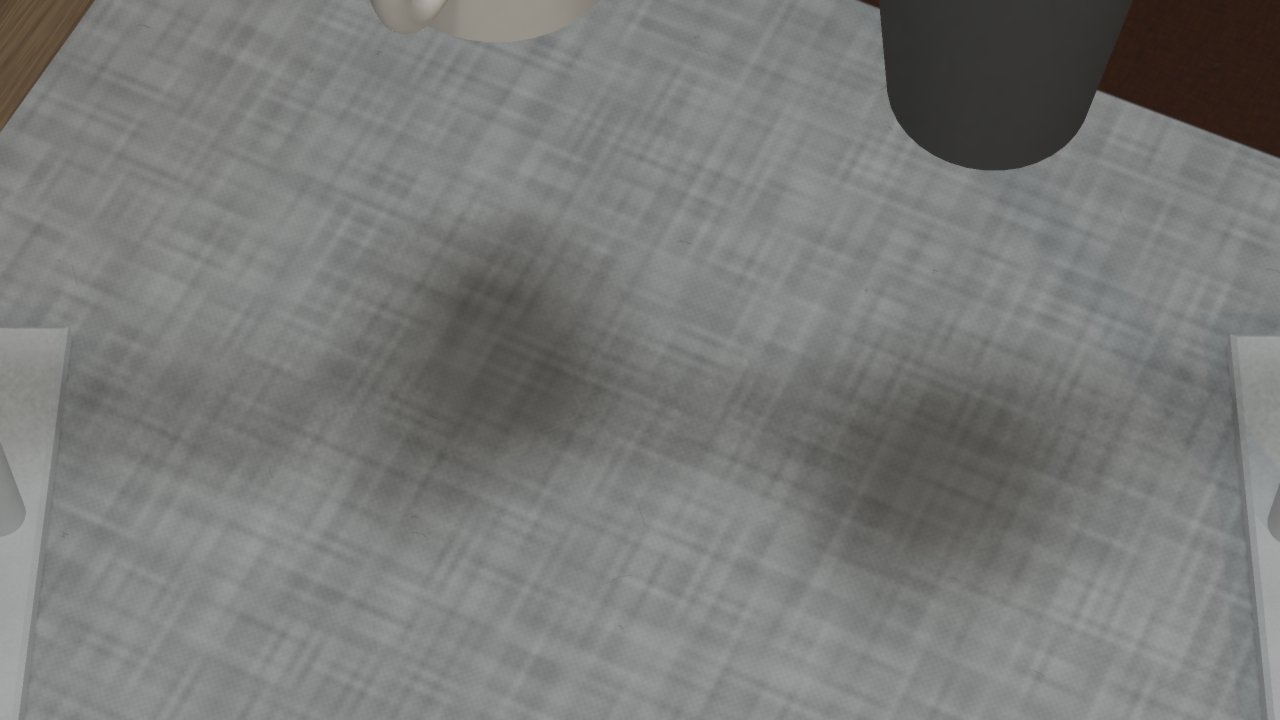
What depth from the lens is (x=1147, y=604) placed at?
1.100m

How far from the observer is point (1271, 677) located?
1.072m

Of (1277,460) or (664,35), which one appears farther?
(664,35)

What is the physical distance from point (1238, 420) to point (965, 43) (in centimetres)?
38.4

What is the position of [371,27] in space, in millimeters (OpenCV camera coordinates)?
(-106, -132, 1234)

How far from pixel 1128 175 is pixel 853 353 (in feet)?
0.440

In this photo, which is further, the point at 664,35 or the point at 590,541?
the point at 664,35

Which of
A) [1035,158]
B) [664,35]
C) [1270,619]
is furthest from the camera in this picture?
[664,35]

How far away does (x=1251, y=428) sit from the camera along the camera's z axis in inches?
44.20

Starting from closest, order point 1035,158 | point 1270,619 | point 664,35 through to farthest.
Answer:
point 1035,158
point 1270,619
point 664,35

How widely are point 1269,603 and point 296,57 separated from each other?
1.421ft

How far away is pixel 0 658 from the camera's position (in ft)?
3.545

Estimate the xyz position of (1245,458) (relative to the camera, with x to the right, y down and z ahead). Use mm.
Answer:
(217, 35, 1118)

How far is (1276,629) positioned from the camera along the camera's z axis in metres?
1.081

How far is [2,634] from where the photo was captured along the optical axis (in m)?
1.085

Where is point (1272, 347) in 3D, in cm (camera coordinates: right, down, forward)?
(23.2, -0.5, 114.0)

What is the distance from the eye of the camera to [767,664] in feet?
3.575

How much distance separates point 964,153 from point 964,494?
311 millimetres

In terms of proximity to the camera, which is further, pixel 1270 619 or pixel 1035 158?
pixel 1270 619

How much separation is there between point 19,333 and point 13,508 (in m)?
0.082

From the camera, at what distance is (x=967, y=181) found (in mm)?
1194

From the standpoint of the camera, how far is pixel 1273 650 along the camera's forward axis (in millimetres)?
1077

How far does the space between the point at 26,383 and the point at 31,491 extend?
0.045 m
